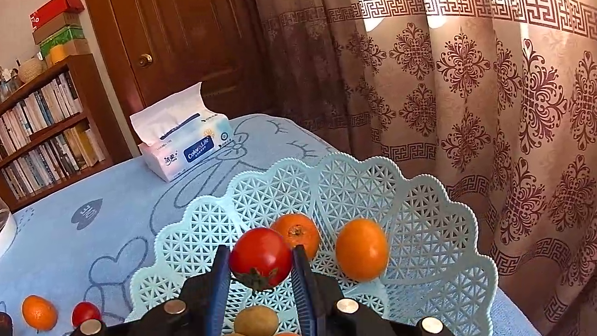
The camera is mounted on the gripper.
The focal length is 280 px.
In this image, is the red tomato @ [260, 262] narrower than 0.06 m? Reply YES or NO. -> YES
Say which is nearer to the lens: the pale blue lattice basket @ [437, 275] or the red tomato @ [260, 262]. Reply in plain English. -> Between the red tomato @ [260, 262] and the pale blue lattice basket @ [437, 275], the nearer to the camera turns out to be the red tomato.
